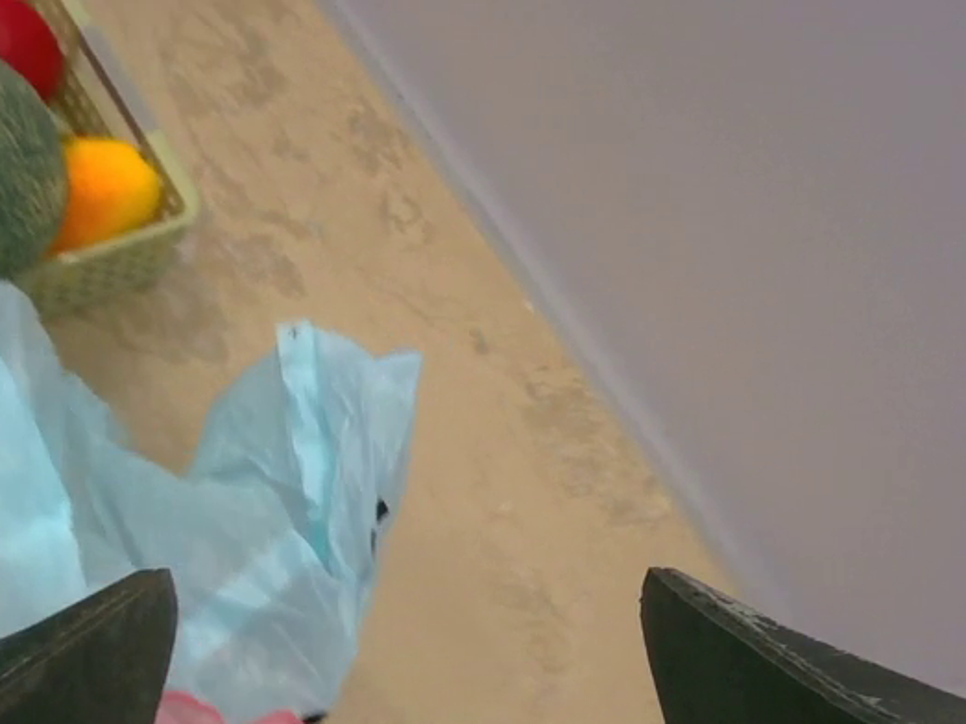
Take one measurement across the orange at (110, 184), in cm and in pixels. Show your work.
Physical span ≈ 5.7 cm
Opposite edges: (103, 240), (117, 141)
Apparent span = √((117 − 103)² + (240 − 141)²) = 100 px
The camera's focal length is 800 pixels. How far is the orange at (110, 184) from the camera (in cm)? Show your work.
Distance = focal length × physical span / apparent span = 800 × 5.7 / 100 = 45.6 cm
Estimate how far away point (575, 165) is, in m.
0.63
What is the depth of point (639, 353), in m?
0.68
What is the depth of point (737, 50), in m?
0.50
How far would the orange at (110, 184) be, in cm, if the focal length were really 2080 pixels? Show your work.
Distance = focal length × physical span / apparent span = 2080 × 5.7 / 100 = 118.6 cm
